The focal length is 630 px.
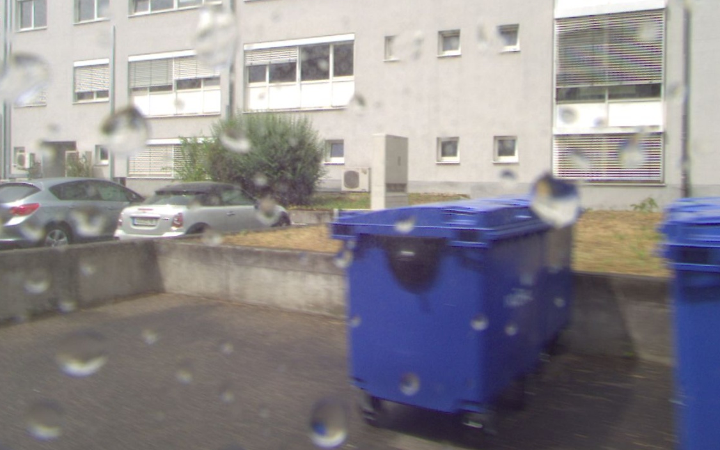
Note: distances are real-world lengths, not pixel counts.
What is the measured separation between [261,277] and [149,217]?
159 inches

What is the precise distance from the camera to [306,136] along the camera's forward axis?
1648 cm

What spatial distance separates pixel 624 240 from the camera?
897 cm

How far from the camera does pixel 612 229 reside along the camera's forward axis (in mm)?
10898

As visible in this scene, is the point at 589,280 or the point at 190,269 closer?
the point at 589,280

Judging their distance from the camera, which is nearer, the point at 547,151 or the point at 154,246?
the point at 154,246

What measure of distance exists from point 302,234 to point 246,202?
319cm

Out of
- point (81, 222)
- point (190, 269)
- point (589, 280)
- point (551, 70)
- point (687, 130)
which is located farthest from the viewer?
point (551, 70)

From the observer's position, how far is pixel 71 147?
23.9 m

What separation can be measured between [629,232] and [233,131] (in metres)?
10.2

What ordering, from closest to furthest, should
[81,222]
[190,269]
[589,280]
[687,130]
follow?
[589,280] → [190,269] → [81,222] → [687,130]

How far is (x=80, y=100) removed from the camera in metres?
24.3

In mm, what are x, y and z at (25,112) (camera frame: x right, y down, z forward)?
(-14109, -4574, 25623)

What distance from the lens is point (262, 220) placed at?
39.1 ft

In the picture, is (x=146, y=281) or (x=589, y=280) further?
(x=146, y=281)

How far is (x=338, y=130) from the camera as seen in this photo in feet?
65.9

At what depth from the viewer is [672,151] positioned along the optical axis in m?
16.5

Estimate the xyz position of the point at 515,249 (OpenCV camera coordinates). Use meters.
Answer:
(0.88, 0.13, 3.61)

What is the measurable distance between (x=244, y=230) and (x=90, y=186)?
451 cm

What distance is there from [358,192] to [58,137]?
13980 mm

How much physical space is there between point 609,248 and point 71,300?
638 cm

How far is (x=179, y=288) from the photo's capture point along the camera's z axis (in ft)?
25.7

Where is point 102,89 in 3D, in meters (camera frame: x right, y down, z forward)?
(-11.08, -5.61, 26.24)
